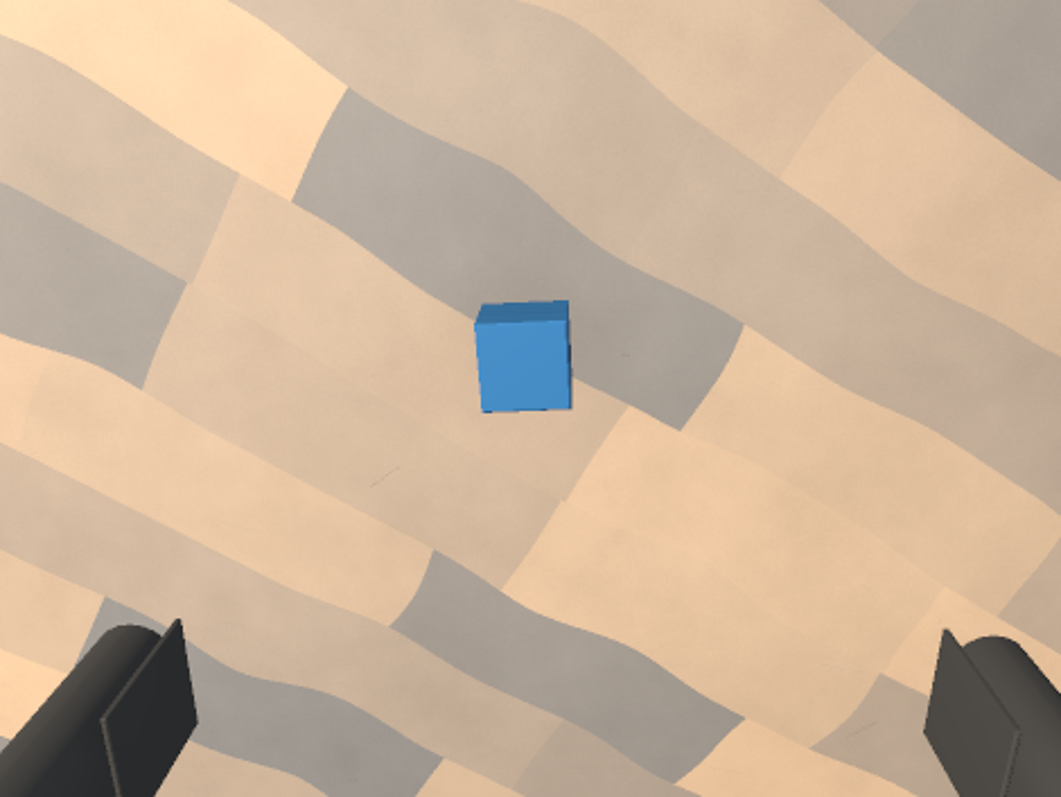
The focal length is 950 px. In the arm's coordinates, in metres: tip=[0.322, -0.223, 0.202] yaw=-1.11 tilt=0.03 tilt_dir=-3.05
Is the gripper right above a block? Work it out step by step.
Block: pixel (524, 355)
Spot straight below the gripper: (572, 319)
Error right in the image ≈ -0.015 m
Error up in the image ≈ -0.004 m
Image right, in the arm's axes = (cos(yaw), sin(yaw)) = (cos(-1.11), sin(-1.11)) = (0.445, -0.896)
Image up, in the arm's axes = (-sin(yaw), cos(yaw)) = (0.896, 0.445)
Move = error right * image right + error up * image up = -0.015 * (0.445, -0.896) + (-0.004) * (0.896, 0.445) = (-0.010, 0.012) m
Target = tip + move = (0.322, -0.223) + (-0.010, 0.012) = (0.312, -0.211) m
Distance to move = sqrt((-0.010)^2 + 0.012^2) = 0.016 m
Lined up (within 0.02 m)? 0.016 < 0.02, so yes
